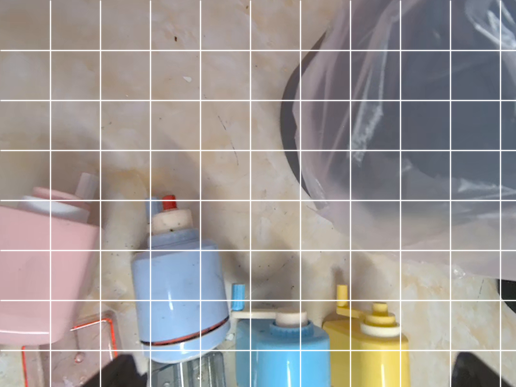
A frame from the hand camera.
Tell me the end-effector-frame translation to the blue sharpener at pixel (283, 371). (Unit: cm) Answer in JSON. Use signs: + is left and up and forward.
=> {"left_cm": 0.6, "up_cm": -12.3, "forward_cm": 8.6}
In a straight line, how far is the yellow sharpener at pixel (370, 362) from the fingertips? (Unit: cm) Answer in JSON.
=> {"result_cm": 20.3}
